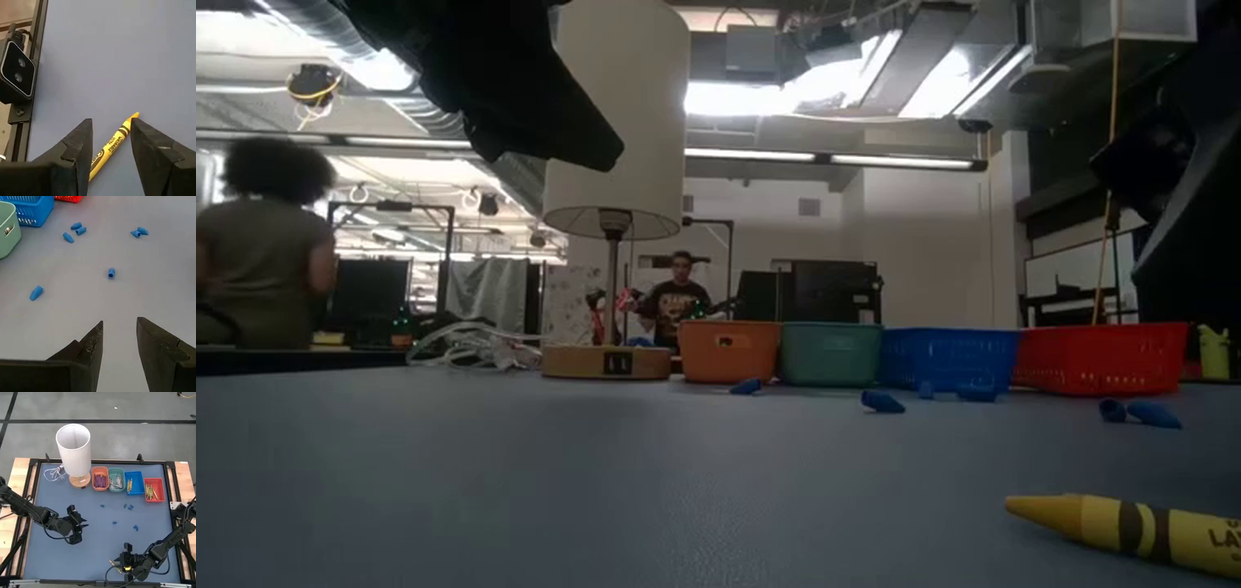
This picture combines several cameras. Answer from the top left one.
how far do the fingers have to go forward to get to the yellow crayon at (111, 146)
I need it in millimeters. approx. 24 mm
